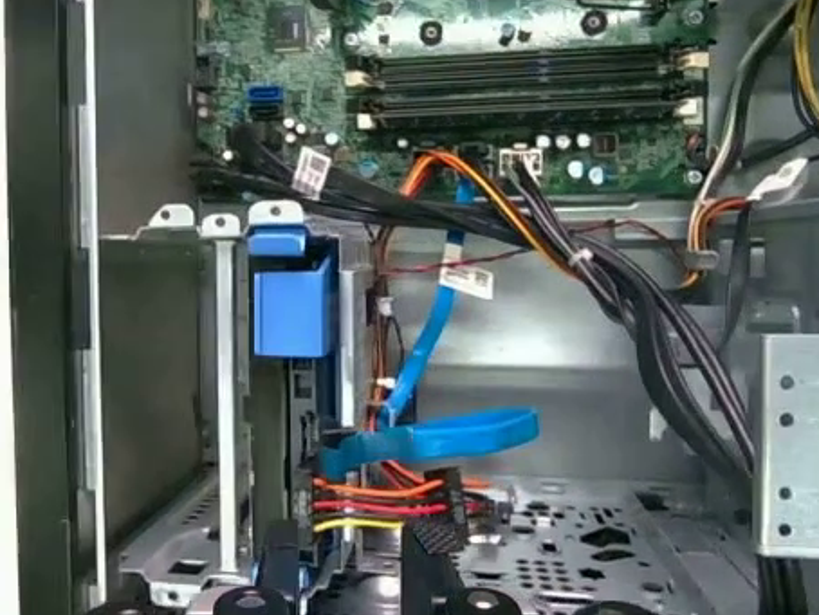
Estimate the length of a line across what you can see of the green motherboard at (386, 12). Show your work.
Actual span ≈ 24.8 cm
Edge pixels: (196, 10), (712, 18)
Span in the image = √((712 − 196)² + (18 − 10)²) = 516 px
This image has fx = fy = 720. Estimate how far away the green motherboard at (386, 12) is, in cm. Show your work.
Distance from the camera = focal length × actual span / span in the image = 720 × 24.8 / 516 = 34.6 cm
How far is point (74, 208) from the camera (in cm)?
22.3
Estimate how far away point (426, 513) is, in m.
0.224
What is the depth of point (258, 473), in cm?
23.2
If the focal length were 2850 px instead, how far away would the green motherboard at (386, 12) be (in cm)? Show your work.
Distance from the camera = focal length × actual span / span in the image = 2850 × 24.8 / 516 = 137.0 cm
